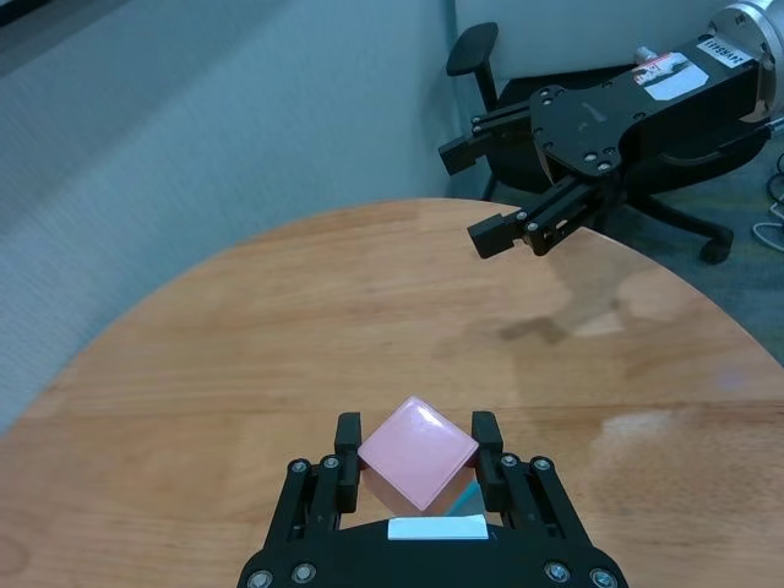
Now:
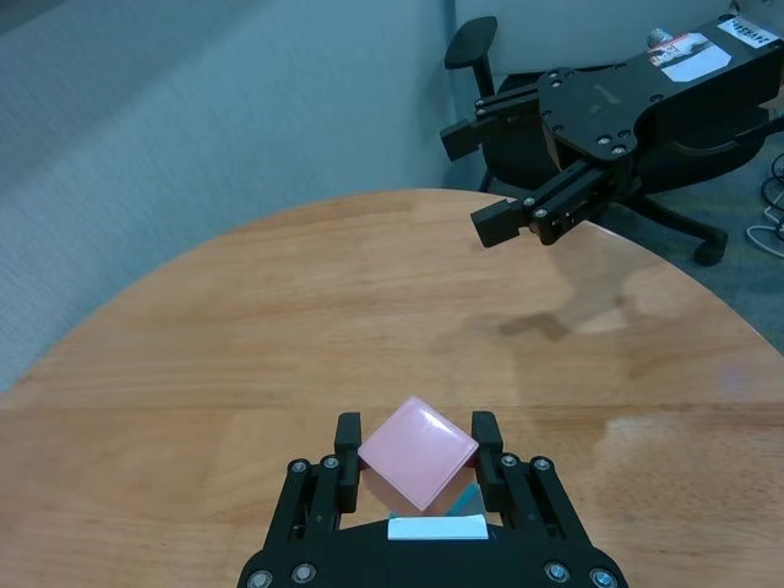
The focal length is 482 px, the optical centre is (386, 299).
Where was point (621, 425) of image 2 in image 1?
[617, 424]
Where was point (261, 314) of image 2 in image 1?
[272, 322]
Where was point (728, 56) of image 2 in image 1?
[705, 76]
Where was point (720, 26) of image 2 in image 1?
[699, 46]
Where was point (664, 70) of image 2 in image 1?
[647, 89]
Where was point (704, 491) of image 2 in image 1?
[695, 485]
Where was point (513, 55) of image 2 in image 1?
[515, 59]
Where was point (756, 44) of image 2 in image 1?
[731, 64]
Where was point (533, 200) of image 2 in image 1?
[525, 214]
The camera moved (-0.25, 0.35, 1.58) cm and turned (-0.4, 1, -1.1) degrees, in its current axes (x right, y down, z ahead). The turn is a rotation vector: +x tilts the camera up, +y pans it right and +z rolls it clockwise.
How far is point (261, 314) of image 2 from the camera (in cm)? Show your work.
Match in image 1: (272, 322)
Lens distortion: small
With the camera's turn undone = (272, 322) rotated by (0.4, -1, 1.1) degrees = (263, 316)
Shift in x = 263 - 261 = 2 px, too small to triangulate
Depth ≈ 39.3 cm
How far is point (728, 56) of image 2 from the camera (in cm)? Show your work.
Match in image 1: (705, 76)
Lens distortion: small
With the camera's turn undone = (705, 76) rotated by (0.4, -1, 1.1) degrees = (698, 81)
Shift in x = 698 - 728 = -30 px
Pixels from centre = 698 - 386 = 312 px
Depth = (focal length × move right - pixels from centre × move ahead) / shift = (482 × (-0.25) - 312 × 1.58) / (-30) = (-120.5 - 492.96) / (-30) = -613.46 / (-30) = 20.4 cm
